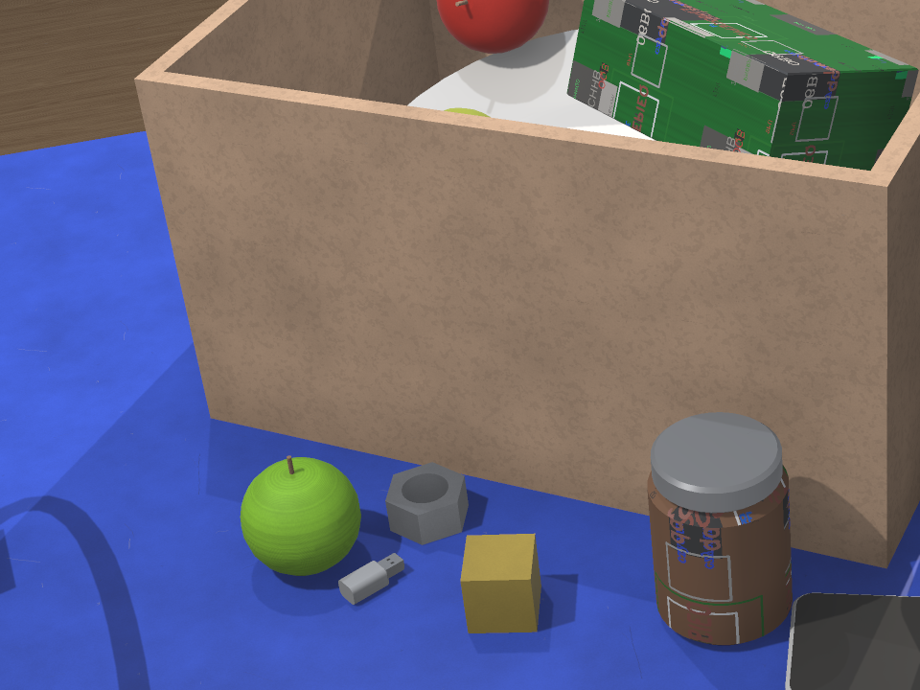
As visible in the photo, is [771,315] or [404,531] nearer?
[771,315]

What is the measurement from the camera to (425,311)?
109.1 centimetres

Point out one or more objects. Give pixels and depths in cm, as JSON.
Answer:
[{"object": "nut", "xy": [426, 503], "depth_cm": 109.7}, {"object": "jar", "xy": [720, 528], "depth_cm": 96.5}]

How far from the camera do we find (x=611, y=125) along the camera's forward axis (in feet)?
3.984

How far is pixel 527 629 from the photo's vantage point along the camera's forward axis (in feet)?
3.401

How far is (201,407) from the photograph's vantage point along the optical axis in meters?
1.226

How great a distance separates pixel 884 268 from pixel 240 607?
37.0 cm

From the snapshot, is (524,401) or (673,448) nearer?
(673,448)

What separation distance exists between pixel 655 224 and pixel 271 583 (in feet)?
0.915

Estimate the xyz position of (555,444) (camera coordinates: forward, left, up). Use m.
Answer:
(1.102, -0.050, -0.052)

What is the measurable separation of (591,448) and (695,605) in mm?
125

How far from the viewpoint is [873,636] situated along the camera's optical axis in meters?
0.996

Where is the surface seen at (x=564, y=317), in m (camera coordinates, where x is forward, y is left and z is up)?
(1.050, -0.052, 0.014)

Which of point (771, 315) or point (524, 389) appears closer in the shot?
point (771, 315)

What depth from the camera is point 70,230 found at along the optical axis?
1.412 metres

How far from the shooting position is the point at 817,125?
102.6cm

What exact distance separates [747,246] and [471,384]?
0.638 feet

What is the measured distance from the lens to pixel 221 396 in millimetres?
1201
